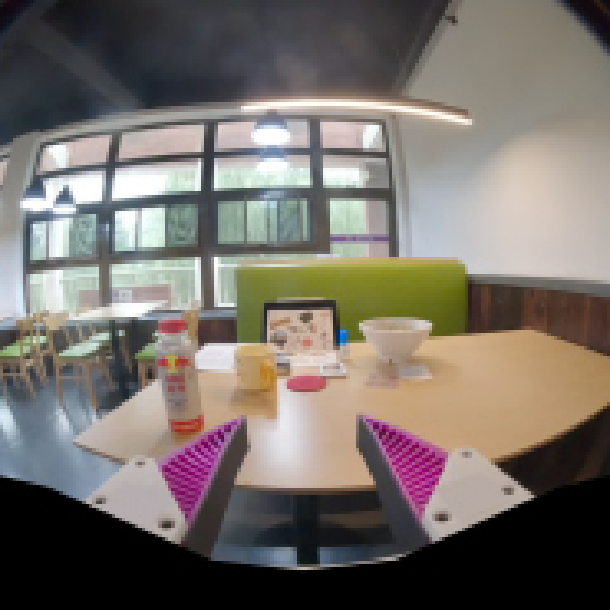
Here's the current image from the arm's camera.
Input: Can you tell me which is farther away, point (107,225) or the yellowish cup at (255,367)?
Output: Point (107,225) is deeper.
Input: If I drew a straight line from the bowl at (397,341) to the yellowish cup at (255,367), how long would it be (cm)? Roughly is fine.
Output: Looks like 34cm.
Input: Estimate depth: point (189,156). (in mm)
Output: It's 2971mm away.
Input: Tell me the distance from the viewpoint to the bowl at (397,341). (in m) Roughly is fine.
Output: 0.67m.
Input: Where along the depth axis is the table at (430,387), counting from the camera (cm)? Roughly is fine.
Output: The depth is 54cm.
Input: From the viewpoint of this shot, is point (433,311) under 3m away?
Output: yep
